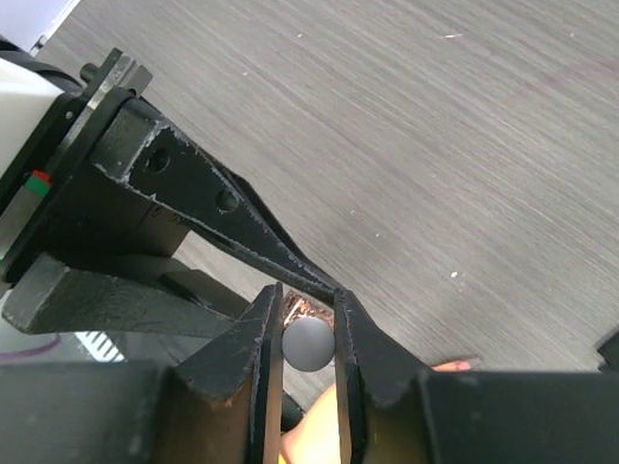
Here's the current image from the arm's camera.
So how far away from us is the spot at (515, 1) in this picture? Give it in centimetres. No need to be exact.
Roughly 45 centimetres.
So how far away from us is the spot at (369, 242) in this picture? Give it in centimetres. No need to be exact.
Roughly 45 centimetres.
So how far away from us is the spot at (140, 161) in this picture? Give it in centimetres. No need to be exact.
Roughly 12 centimetres.
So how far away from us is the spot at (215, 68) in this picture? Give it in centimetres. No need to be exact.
Roughly 54 centimetres.
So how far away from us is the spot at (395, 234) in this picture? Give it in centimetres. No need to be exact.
Roughly 44 centimetres.
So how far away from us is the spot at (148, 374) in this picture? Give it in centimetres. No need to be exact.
Roughly 3 centimetres.
